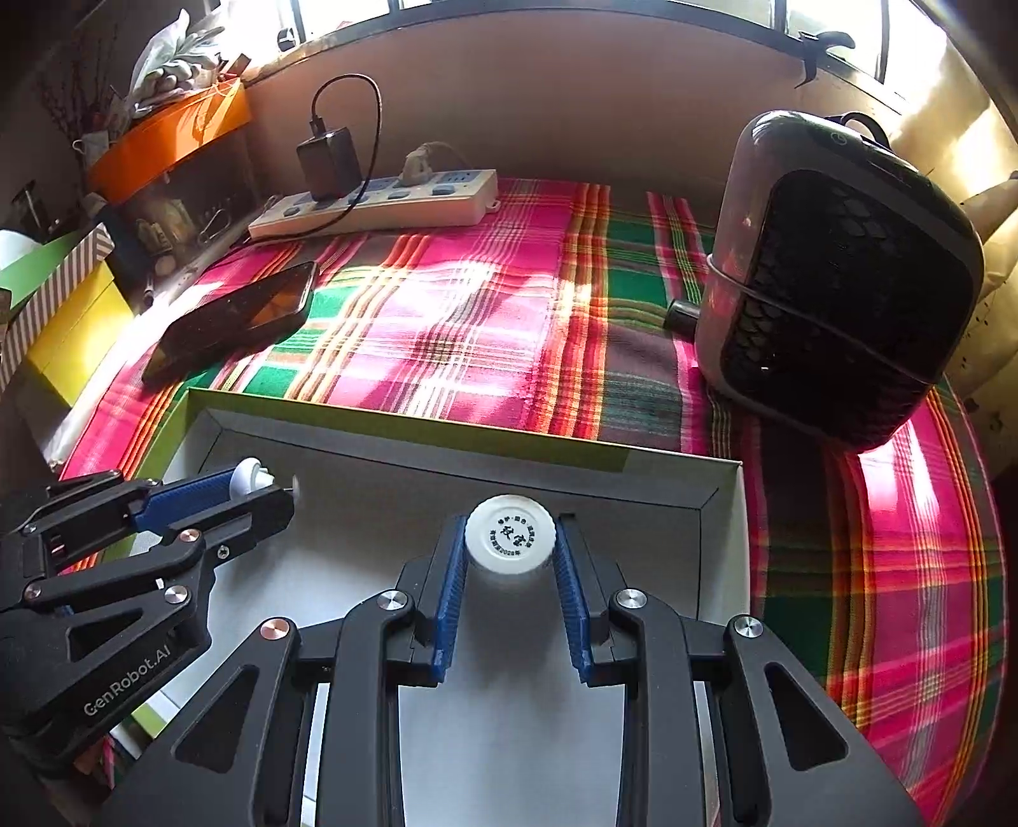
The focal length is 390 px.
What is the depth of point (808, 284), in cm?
9.8
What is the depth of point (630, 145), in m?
0.315
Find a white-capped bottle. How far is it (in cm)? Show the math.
Position in the image: (509, 537)
Opposite edges: (464, 535), (556, 535)
Size in pixels = 556 - 464 = 92 px
True size: about 2.6 cm
Distance from the camera = focal length * true size / size in pixels = 390 * 2.6 / 92 = 11.0 cm
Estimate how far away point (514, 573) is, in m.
0.102
